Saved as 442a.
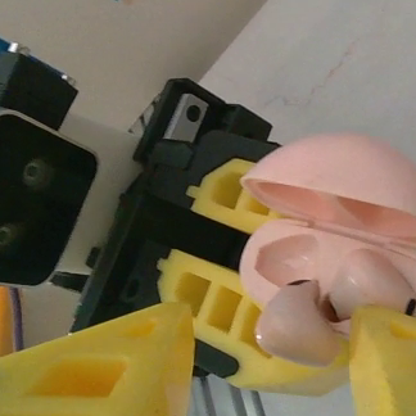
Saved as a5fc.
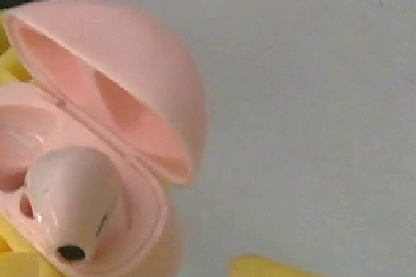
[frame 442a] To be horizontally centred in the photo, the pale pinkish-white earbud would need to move left.
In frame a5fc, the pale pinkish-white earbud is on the left.
